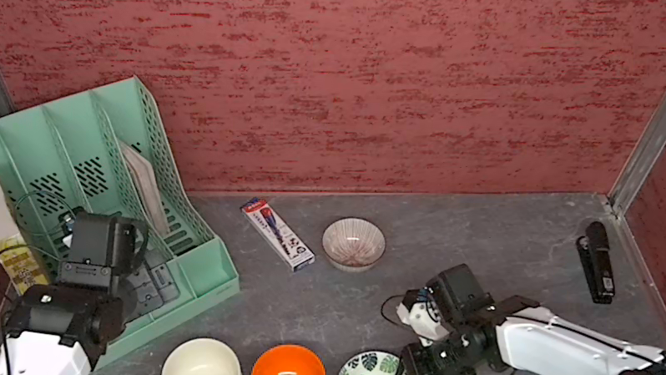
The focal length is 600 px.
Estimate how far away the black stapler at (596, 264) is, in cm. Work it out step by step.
True span ≈ 16.3 cm
Edges: (590, 221), (602, 306)
Span in the image = √((602 - 590)² + (306 - 221)²) = 86 px
Depth = focal length · true span / span in the image = 600 · 16.3 / 86 = 113.7 cm
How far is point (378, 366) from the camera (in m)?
0.950
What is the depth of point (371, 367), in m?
0.952
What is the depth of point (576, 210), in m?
1.220
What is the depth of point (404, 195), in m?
1.260
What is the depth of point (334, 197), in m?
1.239
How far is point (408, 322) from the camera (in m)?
0.897
